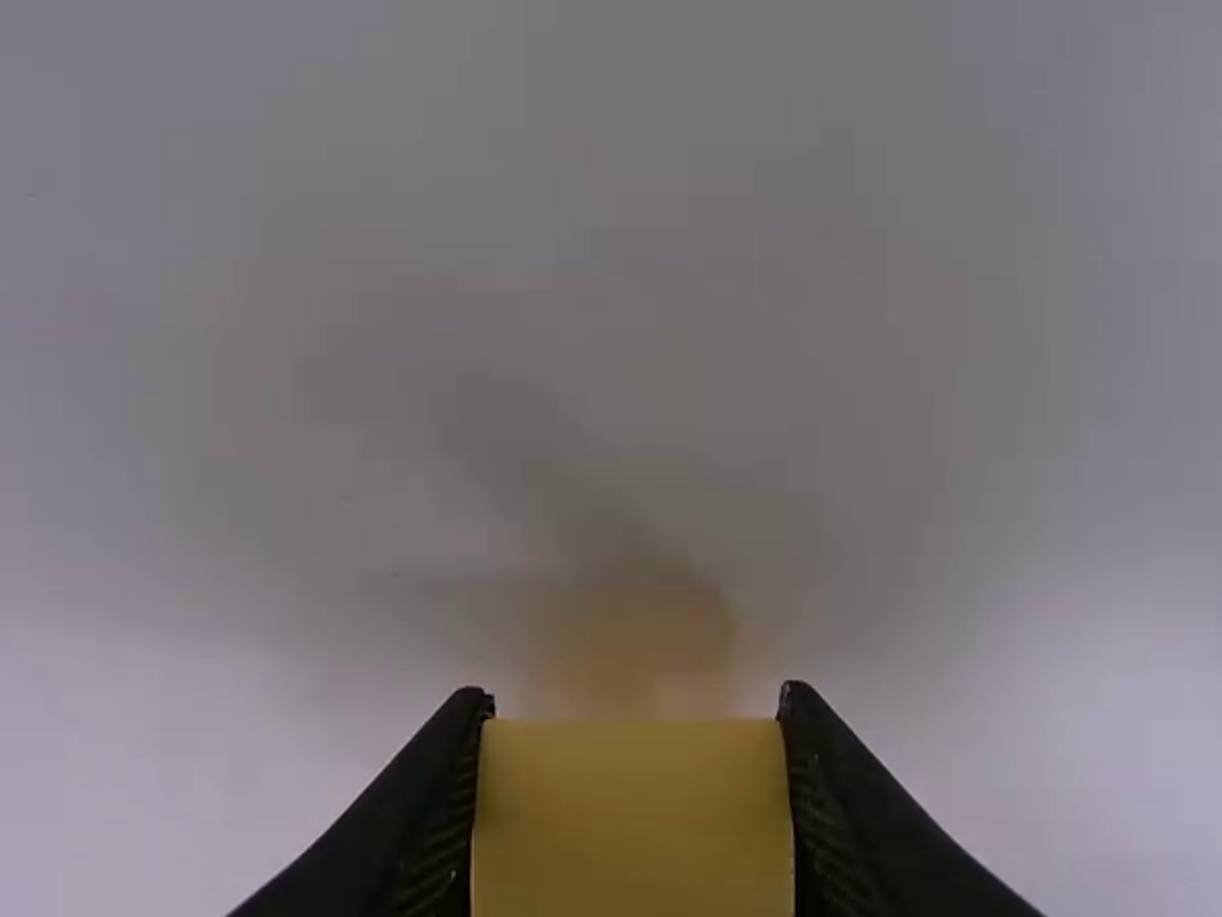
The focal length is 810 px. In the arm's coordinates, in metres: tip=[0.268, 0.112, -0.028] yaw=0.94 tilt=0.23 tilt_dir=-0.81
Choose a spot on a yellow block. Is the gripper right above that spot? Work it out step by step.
Yellow block: at (635, 821)
Spot straight below the gripper: (630, 730)
Gap right in the picture ≈ 0.001 m
Gap up in the picture ≈ 0.006 m, ignoring height (the point only appears below the landing spot because of the viewpoint)
Picture right, in the arm's axes = (cos(yaw), sin(yaw)) = (cos(0.94), sin(0.94)) = (0.590, 0.808)
Picture up, in the arm's axes = (-sin(yaw), cos(yaw)) = (-0.808, 0.590)
Move = gap right · picture right + gap up · picture up = 0.001 · (0.590, 0.808) + 0.006 · (-0.808, 0.590) = (-0.004, 0.004) m
Target = tip + move = (0.268, 0.112) + (-0.004, 0.004) = (0.264, 0.116) m
Distance to move = √((-0.004)² + 0.004²) = 0.006 m
Lined up (within 0.02 m)? 0.006 < 0.02, so yes
